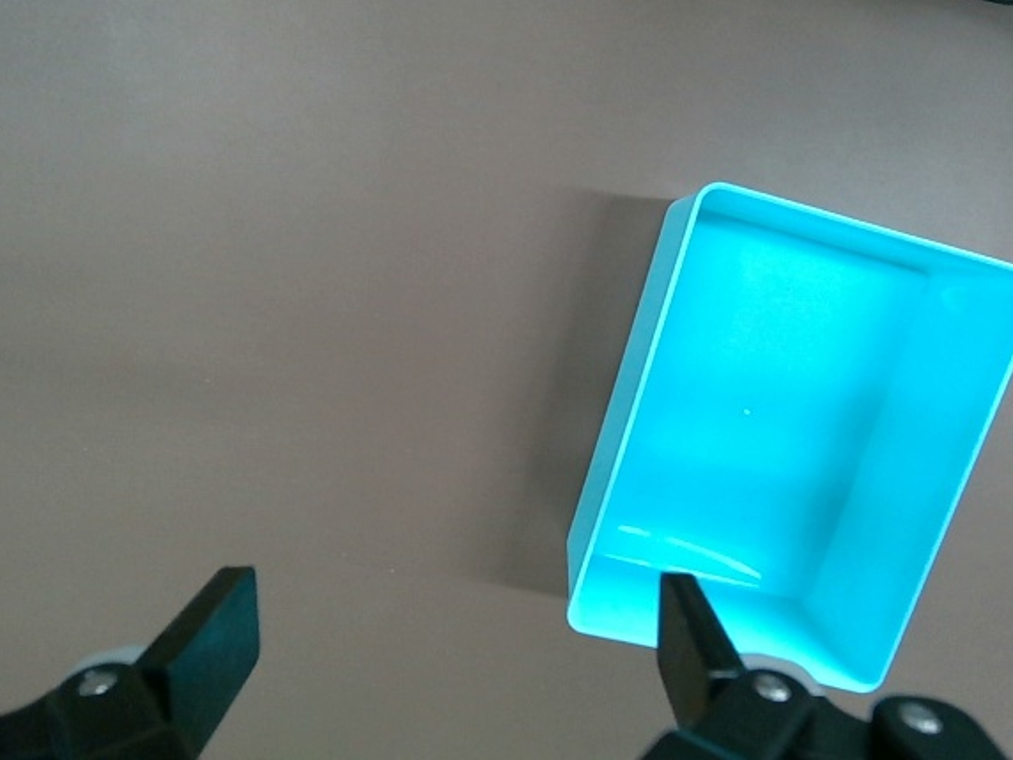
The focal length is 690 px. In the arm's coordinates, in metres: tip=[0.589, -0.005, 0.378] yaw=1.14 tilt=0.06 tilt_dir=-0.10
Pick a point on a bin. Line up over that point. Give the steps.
Bin: at (955, 461)
Where the gripper would land: (481, 331)
Gap right in the image ≈ 0.328 m
Gap up in the image ≈ -0.080 m
Image right, in the arm's axes = (cos(yaw), sin(yaw)) = (cos(1.14), sin(1.14)) = (0.418, 0.909)
Image up, in the arm's axes = (-sin(yaw), cos(yaw)) = (-0.909, 0.418)
Move = gap right × image right + gap up × image up = 0.328 × (0.418, 0.909) + (-0.080) × (-0.909, 0.418) = (0.210, 0.265) m
New position = tip + move = (0.589, -0.005) + (0.210, 0.265) = (0.799, 0.260) m
Length of the move = √(0.210² + 0.265²) = 0.338 m
Lined up before moving (within 0.02 m)? 0.338 ≥ 0.02, so no
